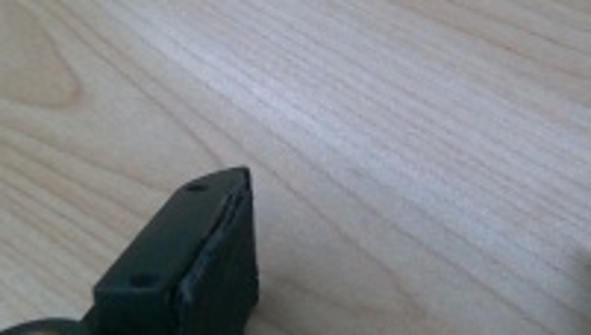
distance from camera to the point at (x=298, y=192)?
~12.1 centimetres.

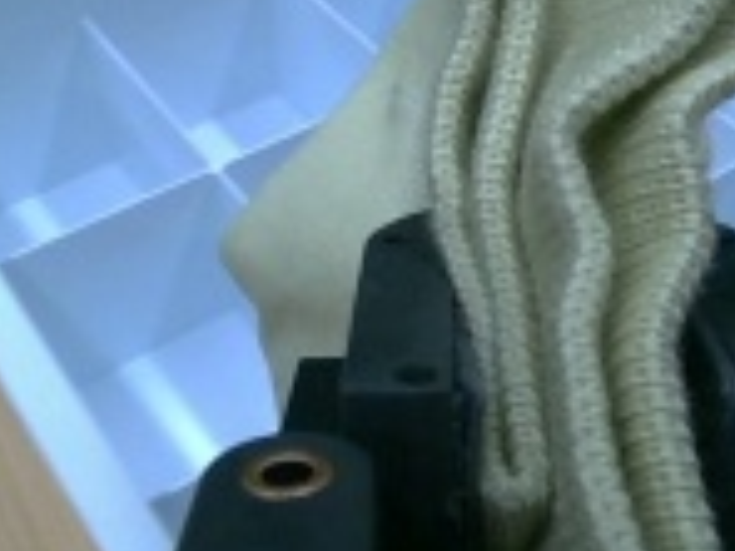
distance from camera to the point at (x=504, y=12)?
~9.4 centimetres.

